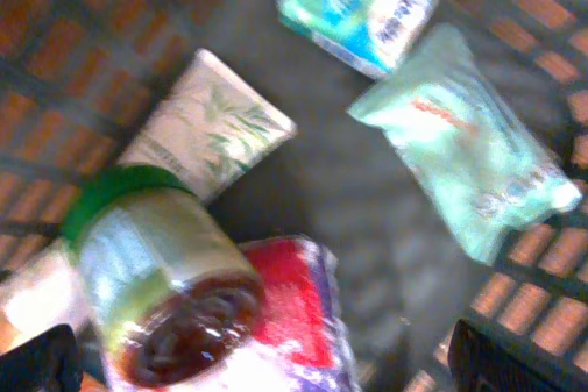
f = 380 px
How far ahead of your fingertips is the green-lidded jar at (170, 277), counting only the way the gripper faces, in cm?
approximately 4 cm

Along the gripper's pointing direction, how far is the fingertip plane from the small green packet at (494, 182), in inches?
approximately 4 in

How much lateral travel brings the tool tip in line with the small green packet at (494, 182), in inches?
5 in to the right

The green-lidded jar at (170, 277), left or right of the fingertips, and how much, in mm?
33 mm to the left

